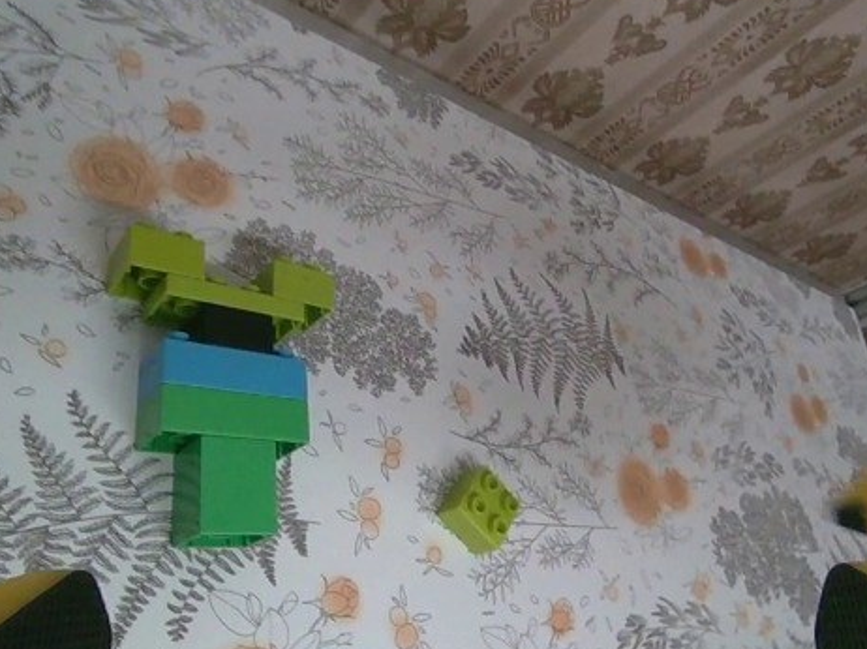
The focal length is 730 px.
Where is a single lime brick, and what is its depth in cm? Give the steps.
Location: (481, 507)
Edge pixels: (453, 482), (506, 535)
Apparent span = √((506 - 453)² + (535 - 482)²) = 75 px
Physical span ≈ 3.9 cm
Distance from the camera = focal length · physical span / apparent span = 730 · 3.9 / 75 = 38.0 cm
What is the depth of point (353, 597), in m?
0.332
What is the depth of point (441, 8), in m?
0.506
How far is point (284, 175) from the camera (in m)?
0.404
